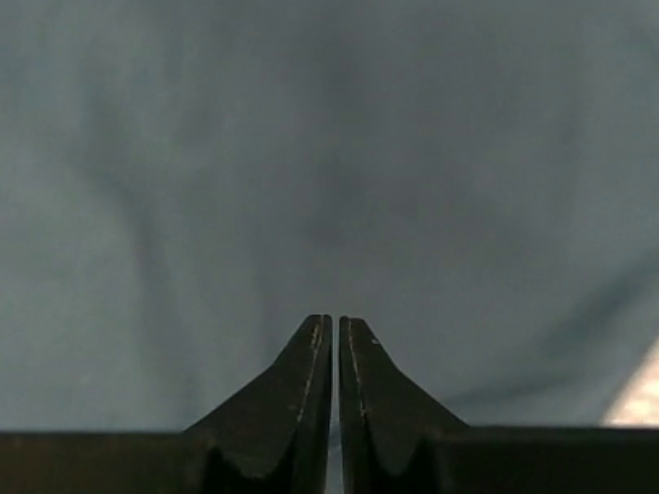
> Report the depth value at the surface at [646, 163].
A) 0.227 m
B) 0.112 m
A
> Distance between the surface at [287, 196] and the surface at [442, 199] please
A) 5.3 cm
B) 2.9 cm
A
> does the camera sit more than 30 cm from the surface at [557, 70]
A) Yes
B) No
B
